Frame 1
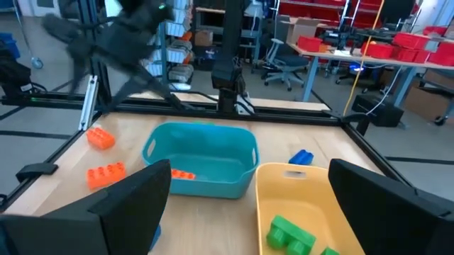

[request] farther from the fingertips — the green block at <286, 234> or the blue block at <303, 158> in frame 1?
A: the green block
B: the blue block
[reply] B
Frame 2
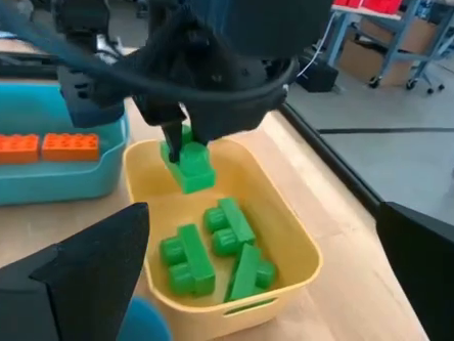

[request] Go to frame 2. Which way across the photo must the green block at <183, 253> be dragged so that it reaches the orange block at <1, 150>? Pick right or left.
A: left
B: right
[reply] A
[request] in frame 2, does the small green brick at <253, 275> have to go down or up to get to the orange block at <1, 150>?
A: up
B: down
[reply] A
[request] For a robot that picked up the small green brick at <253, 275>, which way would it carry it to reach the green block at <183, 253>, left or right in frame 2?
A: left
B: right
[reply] A
